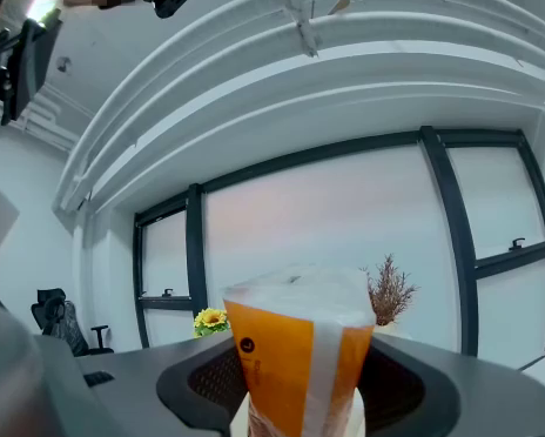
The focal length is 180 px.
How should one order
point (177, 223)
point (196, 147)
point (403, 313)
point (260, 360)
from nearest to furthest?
1. point (260, 360)
2. point (403, 313)
3. point (196, 147)
4. point (177, 223)

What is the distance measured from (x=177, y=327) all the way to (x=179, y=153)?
1.332m

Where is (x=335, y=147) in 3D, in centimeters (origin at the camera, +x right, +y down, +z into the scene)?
(38.1, -46.1, 105.6)

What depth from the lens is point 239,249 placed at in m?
1.203

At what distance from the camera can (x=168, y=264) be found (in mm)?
1449

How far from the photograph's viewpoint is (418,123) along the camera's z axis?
0.799 m

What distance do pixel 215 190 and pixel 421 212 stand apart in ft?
4.690

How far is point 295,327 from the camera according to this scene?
0.062 metres

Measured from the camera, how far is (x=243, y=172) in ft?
4.244

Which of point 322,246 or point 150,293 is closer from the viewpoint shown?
point 322,246

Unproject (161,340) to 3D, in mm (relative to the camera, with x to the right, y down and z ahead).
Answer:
(-1095, 1072, 1346)

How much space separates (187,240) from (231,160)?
67.0 centimetres

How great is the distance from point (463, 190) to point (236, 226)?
1476 millimetres

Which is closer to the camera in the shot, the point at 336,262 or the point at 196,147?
the point at 336,262

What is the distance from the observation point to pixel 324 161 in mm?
1101

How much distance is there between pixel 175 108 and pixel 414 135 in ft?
4.723

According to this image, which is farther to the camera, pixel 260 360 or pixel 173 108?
pixel 173 108

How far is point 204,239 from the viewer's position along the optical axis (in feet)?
4.441

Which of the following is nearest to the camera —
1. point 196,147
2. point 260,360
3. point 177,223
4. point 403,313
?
point 260,360

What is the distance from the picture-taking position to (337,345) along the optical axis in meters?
0.056

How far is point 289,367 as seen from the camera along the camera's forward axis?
0.062m

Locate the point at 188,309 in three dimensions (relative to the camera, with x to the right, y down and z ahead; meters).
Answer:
(-0.662, 0.661, 1.215)

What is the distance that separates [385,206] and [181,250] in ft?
4.955
